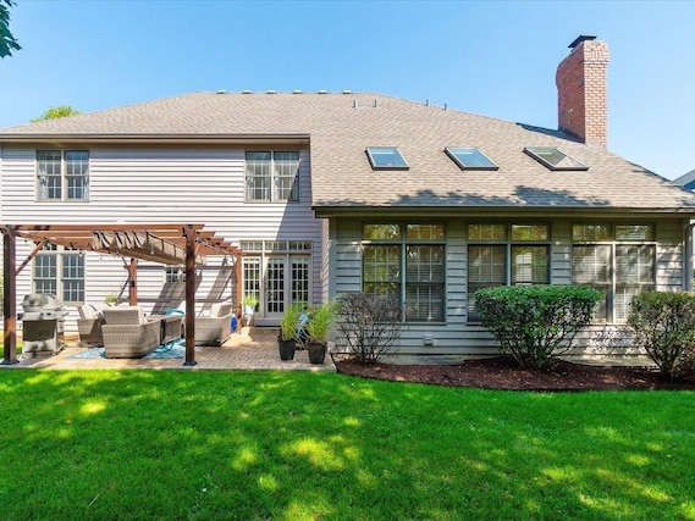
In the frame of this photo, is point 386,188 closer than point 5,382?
No

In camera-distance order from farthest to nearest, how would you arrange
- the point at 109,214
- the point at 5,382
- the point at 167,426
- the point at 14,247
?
the point at 109,214
the point at 14,247
the point at 5,382
the point at 167,426

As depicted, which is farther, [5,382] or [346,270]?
[346,270]

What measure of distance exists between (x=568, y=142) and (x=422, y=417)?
979 centimetres

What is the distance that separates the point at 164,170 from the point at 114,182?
4.72 ft

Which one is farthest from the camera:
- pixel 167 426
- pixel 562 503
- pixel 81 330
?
pixel 81 330

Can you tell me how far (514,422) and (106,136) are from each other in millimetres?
11528

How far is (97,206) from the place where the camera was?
10477 mm

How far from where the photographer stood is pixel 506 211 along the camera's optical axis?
6.90 meters

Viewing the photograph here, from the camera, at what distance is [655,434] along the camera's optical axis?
360 centimetres

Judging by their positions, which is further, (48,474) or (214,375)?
(214,375)

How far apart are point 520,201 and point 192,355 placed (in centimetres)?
645

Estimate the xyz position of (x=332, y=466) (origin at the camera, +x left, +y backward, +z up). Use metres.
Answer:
(0.12, -3.05, -1.71)

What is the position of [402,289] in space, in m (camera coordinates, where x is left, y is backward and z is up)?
(-1.07, -7.13, -0.57)

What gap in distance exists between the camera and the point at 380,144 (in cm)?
969

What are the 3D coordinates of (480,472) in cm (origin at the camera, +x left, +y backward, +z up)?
(-108, -296, -172)

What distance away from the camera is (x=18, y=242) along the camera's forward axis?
10.3 meters

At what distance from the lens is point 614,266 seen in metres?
7.19

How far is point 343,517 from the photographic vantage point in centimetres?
246

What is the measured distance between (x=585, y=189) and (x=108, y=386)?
9.00 meters

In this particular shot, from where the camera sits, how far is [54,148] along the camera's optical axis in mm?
10452

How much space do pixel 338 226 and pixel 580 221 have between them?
480 centimetres

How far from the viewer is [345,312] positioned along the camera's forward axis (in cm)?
645
